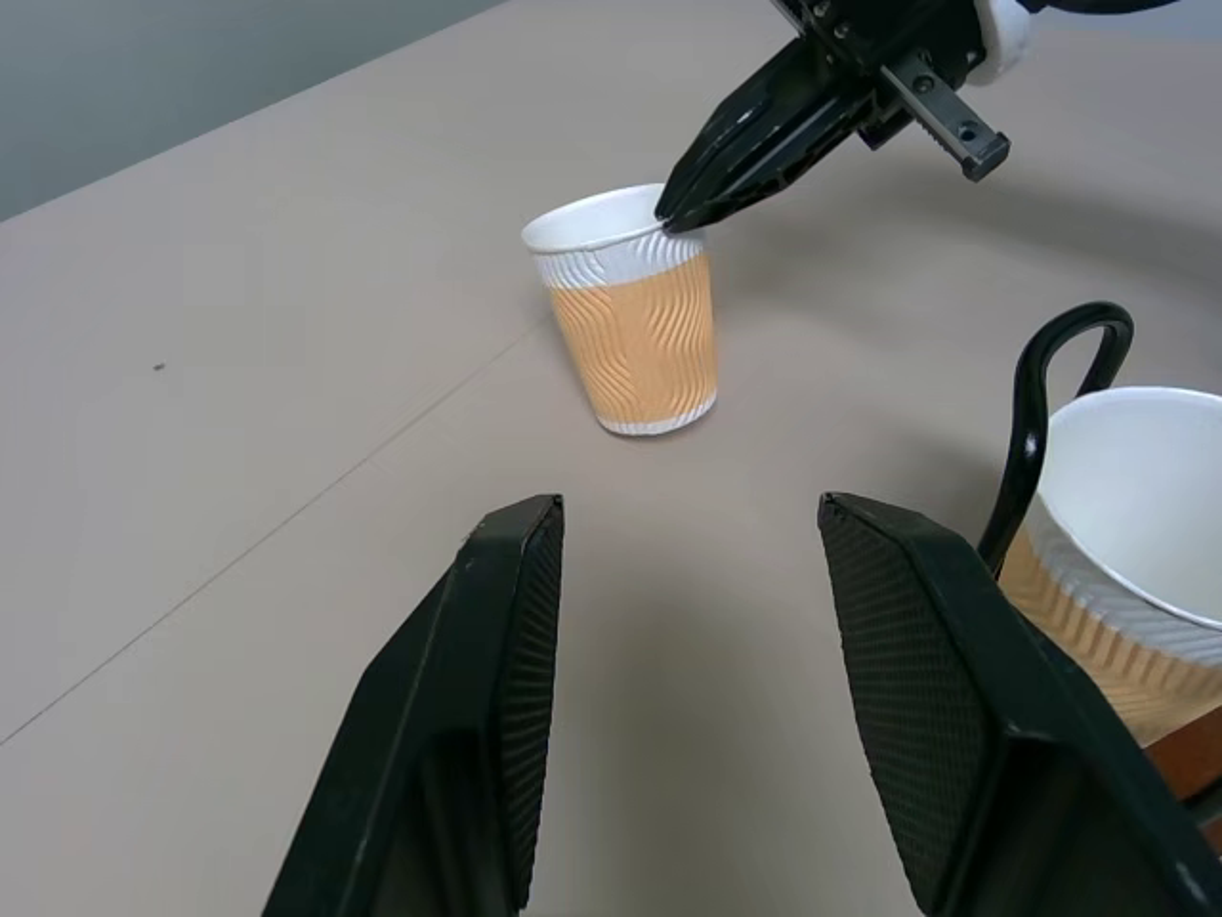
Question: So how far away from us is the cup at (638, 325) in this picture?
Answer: ~289 mm

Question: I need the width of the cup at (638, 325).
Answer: ~64 mm

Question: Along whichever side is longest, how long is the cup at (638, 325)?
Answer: ~101 mm

